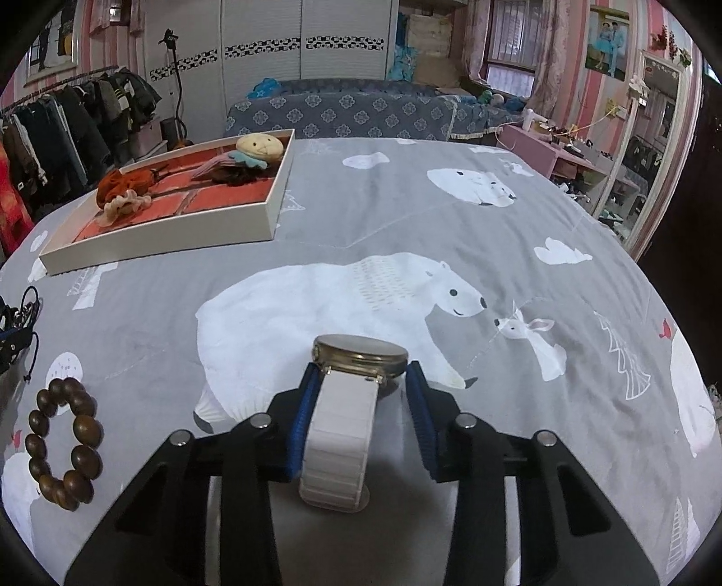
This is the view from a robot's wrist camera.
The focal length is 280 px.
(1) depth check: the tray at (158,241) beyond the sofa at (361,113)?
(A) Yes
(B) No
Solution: B
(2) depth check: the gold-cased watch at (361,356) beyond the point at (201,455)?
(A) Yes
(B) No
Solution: A
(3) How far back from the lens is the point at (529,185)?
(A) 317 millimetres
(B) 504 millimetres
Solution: A
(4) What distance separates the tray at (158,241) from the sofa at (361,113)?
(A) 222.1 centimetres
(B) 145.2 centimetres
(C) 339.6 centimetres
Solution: B
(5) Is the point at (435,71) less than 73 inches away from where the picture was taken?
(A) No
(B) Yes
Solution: A
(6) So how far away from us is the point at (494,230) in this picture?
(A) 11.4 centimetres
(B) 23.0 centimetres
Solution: B
